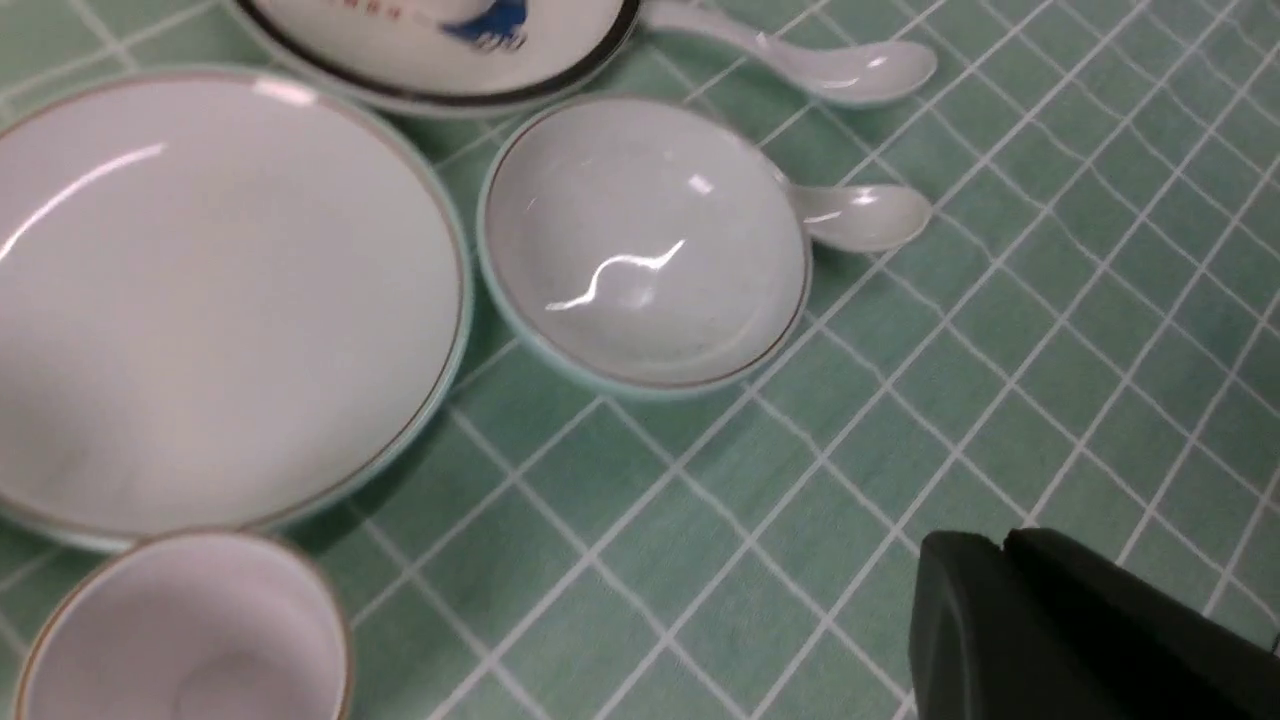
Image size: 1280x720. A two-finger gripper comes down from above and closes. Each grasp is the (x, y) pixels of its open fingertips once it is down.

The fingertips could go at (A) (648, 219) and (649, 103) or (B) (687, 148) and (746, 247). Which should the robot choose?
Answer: A

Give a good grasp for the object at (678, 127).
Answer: [[499, 361], [561, 318]]

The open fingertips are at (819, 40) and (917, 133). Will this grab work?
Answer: No

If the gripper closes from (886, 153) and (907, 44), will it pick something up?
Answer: Yes

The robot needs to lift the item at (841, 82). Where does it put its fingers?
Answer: [[855, 28], [870, 147]]

